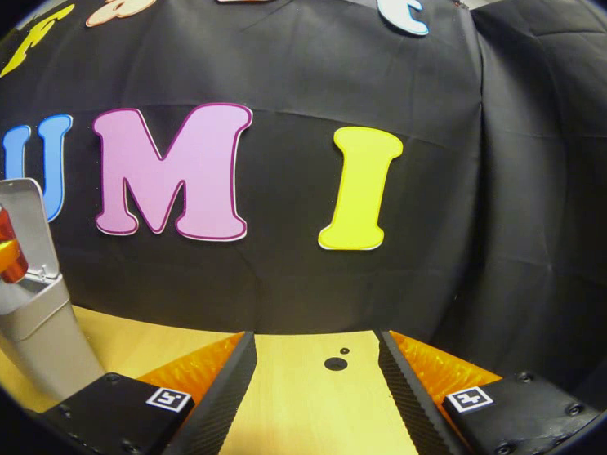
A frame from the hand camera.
How far from the camera would you say the spot at column 134, row 144 is?
about 417 mm
Let me know the depth of the spot at column 268, row 344.
about 596 mm
Does the spot at column 410, row 44 or the spot at column 113, row 109 sit farther from the camera?
the spot at column 410, row 44
distance from camera to the spot at column 455, row 162?
about 585 mm
What's the camera depth reading for the spot at column 393, row 181?
about 560 mm
how far apart the spot at column 241, row 260 and the spot at column 134, row 144
about 364 mm
I'd like the distance from the camera to the spot at column 241, row 260.
about 546 mm
How far is the spot at column 455, row 162 away from the spot at column 393, row 181?
about 214 mm
